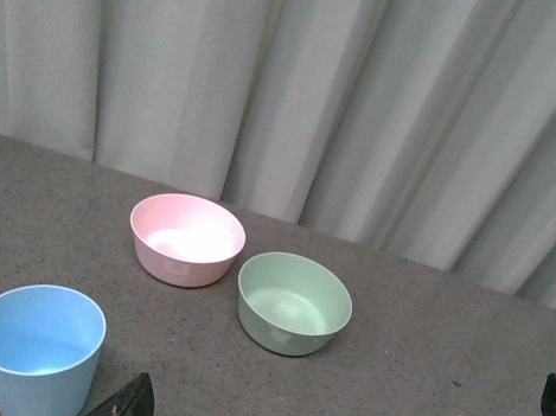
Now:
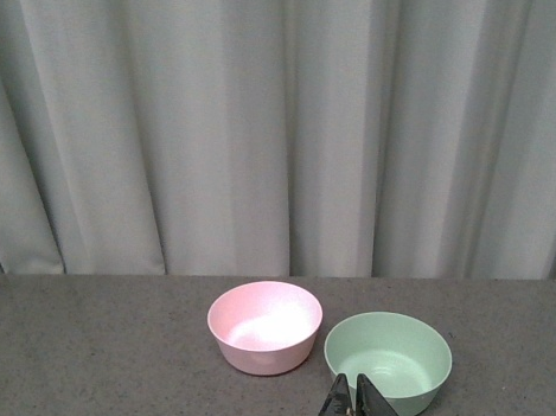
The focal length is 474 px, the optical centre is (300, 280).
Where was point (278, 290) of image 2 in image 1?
[207, 209]
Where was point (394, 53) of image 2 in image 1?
[381, 15]
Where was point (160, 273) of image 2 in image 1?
[87, 158]
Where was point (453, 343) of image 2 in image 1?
[355, 302]
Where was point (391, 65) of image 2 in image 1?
[376, 26]
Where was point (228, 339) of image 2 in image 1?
[146, 240]
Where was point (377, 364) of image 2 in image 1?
[282, 302]
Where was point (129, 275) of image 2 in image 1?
[52, 150]
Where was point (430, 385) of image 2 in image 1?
[325, 331]
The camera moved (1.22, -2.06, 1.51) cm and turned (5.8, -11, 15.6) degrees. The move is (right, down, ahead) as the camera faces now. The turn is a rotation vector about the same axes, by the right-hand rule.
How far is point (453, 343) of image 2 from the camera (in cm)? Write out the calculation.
Same point in image 1: (355, 302)
Lens distortion: small
With the camera's turn undone = (355, 302) rotated by (-5.8, 11, -15.6) degrees = (461, 323)
Shift in y = 323 - 343 = -20 px
Pixels from centre = 323 - 280 = 43 px
Depth = (focal length × move down - pixels from centre × move ahead) / shift = (474 × (-2.06) - 43 × 1.51) / (-20) = (-976.44 - 64.93) / (-20) = -1041.37 / (-20) = 52.1 cm
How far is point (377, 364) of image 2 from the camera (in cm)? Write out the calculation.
Same point in image 1: (282, 302)
Lens distortion: small
With the camera's turn undone = (282, 302) rotated by (-5.8, 11, -15.6) degrees = (386, 342)
Shift in y = 342 - 364 = -22 px
Pixels from centre = 342 - 280 = 62 px
Depth = (focal length × move down - pixels from centre × move ahead) / shift = (474 × (-2.06) - 62 × 1.51) / (-22) = (-976.44 - 93.62) / (-22) = -1070.06 / (-22) = 48.6 cm
